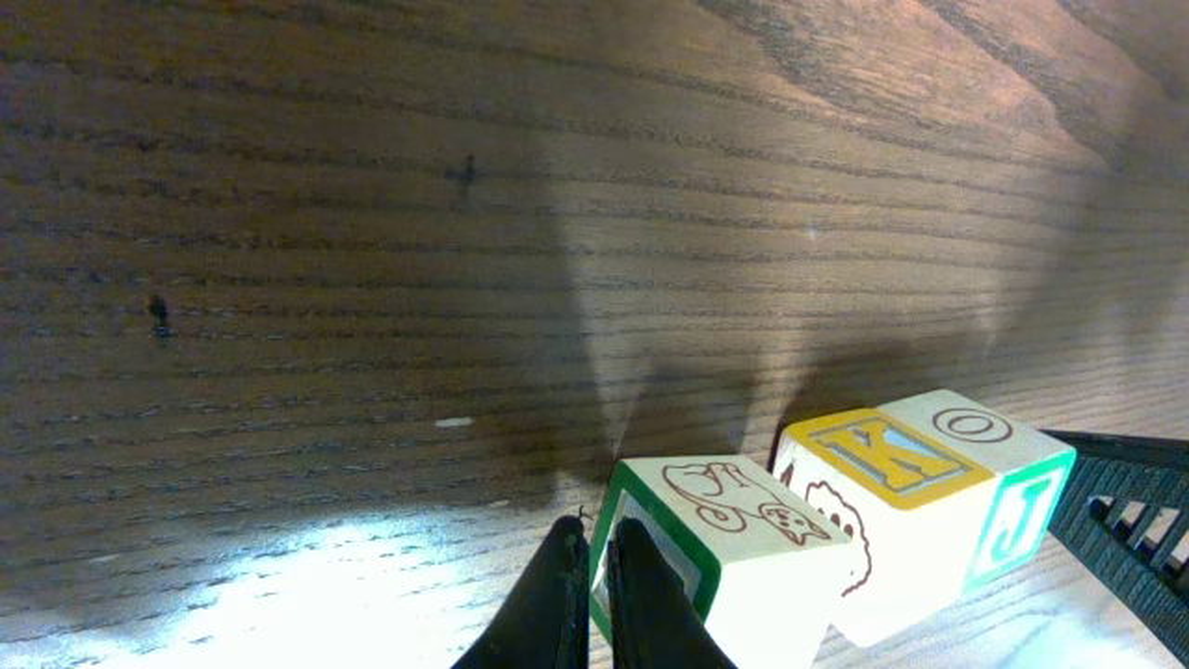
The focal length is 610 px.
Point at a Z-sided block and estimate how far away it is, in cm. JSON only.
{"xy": [1022, 454], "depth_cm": 12.2}
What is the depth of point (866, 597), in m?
0.11
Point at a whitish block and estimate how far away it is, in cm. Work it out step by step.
Location: (898, 489)
Endpoints: (860, 411), (935, 608)
Size in pixels = sqrt((935 - 860)^2 + (608 - 411)^2) = 211 px
Actual size: about 4.0 cm
Distance from the camera = focal length * actual size / size in pixels = 610 * 4.0 / 211 = 11.6 cm
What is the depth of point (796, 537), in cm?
9.0
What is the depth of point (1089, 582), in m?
0.27
